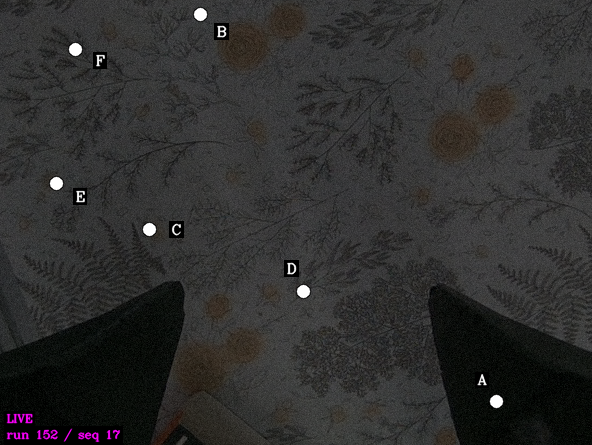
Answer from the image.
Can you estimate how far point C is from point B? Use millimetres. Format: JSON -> {"result_mm": 176}
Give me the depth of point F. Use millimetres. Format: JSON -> {"result_mm": 347}
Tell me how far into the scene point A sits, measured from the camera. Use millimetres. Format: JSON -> {"result_mm": 92}
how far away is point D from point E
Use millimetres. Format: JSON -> {"result_mm": 220}
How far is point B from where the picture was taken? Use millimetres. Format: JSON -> {"result_mm": 341}
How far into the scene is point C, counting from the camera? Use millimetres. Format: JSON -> {"result_mm": 349}
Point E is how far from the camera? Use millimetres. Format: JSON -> {"result_mm": 351}
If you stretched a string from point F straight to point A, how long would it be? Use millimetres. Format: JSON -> {"result_mm": 382}
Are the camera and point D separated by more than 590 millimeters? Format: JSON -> {"result": false}
